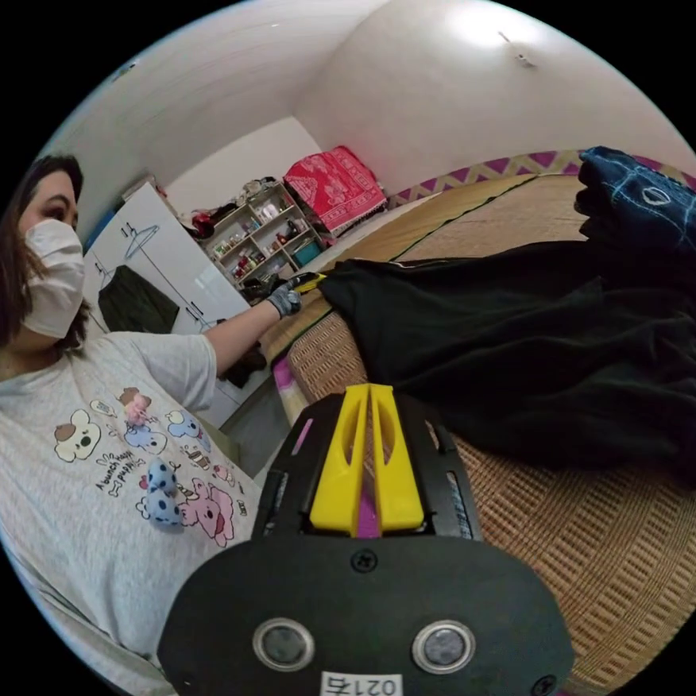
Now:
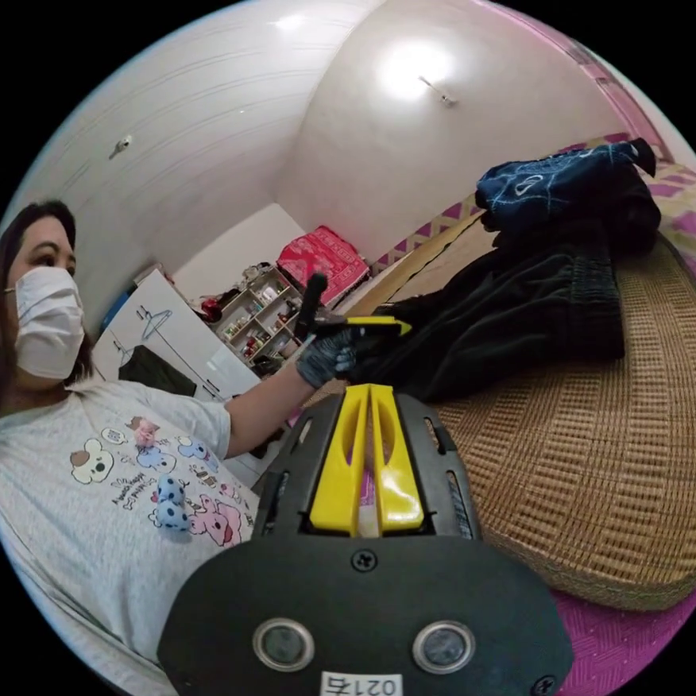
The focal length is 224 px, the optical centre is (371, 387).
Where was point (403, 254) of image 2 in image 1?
[429, 193]
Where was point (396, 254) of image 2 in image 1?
[420, 191]
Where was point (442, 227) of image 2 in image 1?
[481, 177]
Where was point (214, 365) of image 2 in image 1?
[200, 282]
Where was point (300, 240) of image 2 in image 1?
[314, 157]
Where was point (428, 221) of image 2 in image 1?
[467, 166]
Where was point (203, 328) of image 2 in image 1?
[192, 245]
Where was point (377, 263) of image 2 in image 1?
[396, 196]
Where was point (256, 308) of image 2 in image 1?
[253, 226]
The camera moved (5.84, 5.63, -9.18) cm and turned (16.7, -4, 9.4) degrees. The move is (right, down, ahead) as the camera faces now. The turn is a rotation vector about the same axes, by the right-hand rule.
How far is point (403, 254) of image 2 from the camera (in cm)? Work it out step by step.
Same point in image 1: (429, 193)
Lens distortion: too large to triangulate
Depth: about 226.4 cm
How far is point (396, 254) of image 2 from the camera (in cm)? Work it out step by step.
Same point in image 1: (420, 191)
Lens distortion: too large to triangulate
Depth: about 233.3 cm
